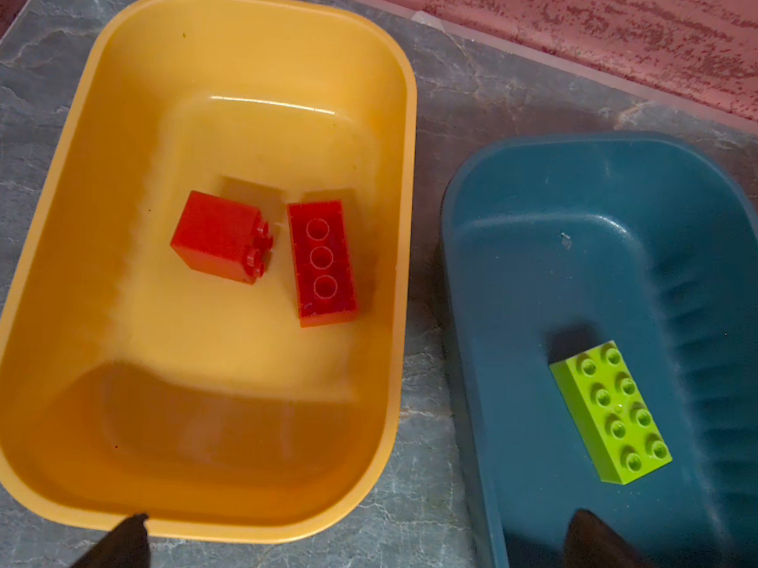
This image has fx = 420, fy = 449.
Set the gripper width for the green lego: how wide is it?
0.037 m
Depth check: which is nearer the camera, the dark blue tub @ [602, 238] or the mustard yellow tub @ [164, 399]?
That would be the mustard yellow tub.
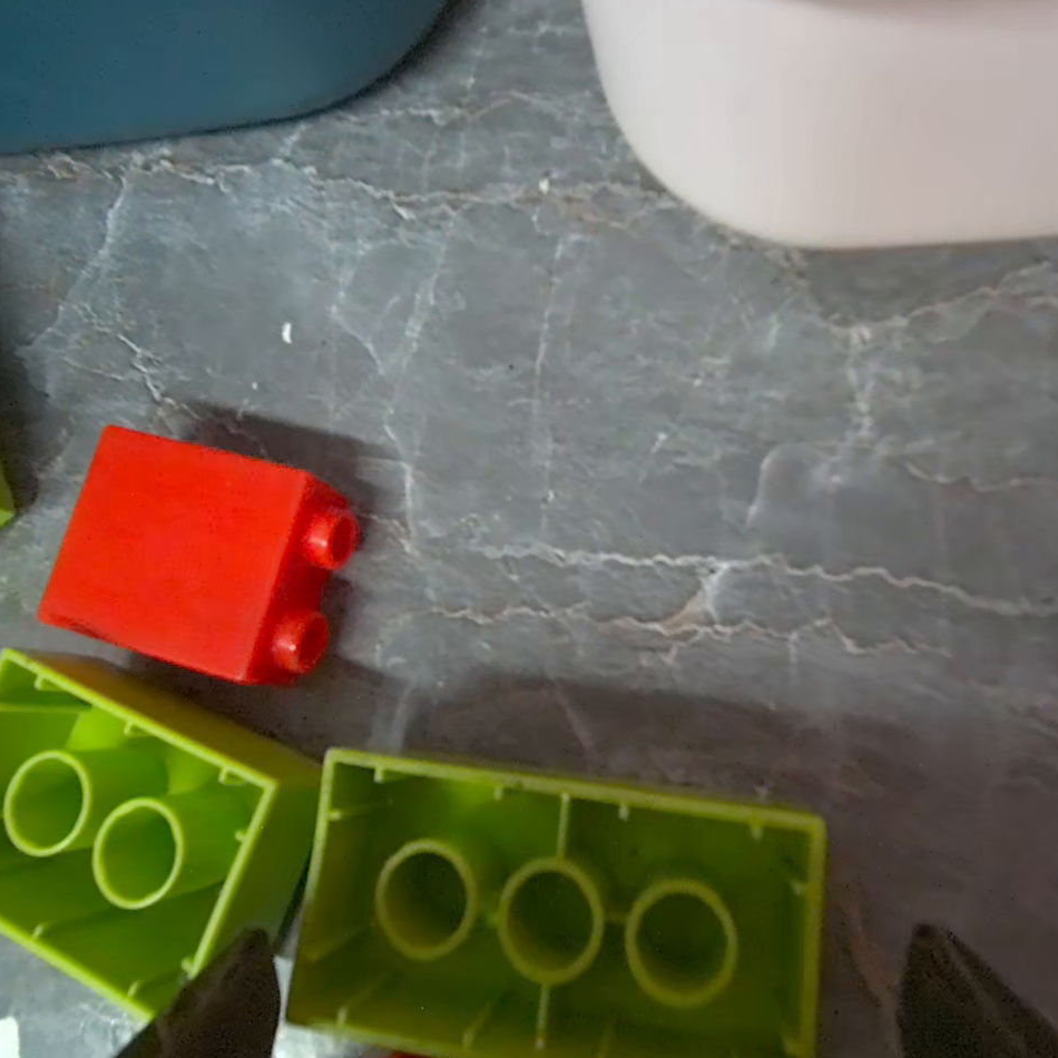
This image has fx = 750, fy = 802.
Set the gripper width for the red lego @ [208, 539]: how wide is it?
0.042 m
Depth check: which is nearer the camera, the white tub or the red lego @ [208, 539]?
That would be the white tub.
